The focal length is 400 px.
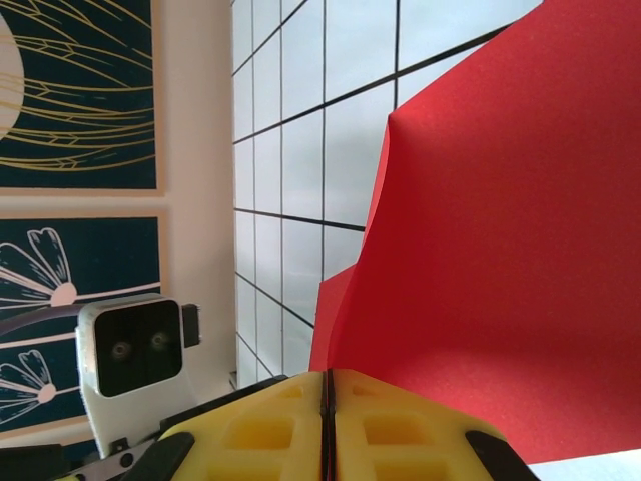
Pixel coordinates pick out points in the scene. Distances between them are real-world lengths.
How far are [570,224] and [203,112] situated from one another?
22.82 inches

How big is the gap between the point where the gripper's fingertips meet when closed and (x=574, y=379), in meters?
0.114

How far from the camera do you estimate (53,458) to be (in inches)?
8.65

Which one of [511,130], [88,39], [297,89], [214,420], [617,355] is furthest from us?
[88,39]

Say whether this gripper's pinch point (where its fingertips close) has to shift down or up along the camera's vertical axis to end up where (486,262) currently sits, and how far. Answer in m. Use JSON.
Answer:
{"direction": "up", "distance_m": 0.027}

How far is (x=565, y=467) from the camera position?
16.2 centimetres

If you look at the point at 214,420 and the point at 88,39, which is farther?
the point at 88,39

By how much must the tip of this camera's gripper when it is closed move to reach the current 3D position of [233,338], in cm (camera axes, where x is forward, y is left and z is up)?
(58.5, 15.0, -12.6)

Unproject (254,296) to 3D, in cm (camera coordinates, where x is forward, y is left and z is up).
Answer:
(54.8, 9.0, -7.1)

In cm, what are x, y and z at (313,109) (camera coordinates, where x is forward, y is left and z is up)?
(35.5, 0.6, 12.1)

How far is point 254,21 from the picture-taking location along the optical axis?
1.595 feet

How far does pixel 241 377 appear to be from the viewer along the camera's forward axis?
0.636m

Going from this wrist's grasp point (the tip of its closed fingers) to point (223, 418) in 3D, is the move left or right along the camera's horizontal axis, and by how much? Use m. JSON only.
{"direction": "left", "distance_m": 0.019}

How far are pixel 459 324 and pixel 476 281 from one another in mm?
23

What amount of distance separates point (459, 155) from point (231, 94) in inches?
19.56

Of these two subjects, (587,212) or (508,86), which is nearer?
(587,212)

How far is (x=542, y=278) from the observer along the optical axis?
0.159m

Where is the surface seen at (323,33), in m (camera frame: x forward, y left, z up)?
(0.331, -0.002, 0.178)

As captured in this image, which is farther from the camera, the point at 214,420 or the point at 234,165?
the point at 234,165

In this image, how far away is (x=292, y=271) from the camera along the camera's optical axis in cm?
41.8

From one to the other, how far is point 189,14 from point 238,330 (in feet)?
1.624

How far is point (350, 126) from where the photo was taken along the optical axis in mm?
301

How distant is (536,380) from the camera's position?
0.161 m

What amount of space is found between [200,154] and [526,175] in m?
0.547

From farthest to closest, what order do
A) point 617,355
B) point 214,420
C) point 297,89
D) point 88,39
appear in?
point 88,39 → point 297,89 → point 617,355 → point 214,420

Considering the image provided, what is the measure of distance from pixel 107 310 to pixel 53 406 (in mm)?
545

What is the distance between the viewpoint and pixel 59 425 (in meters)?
0.587
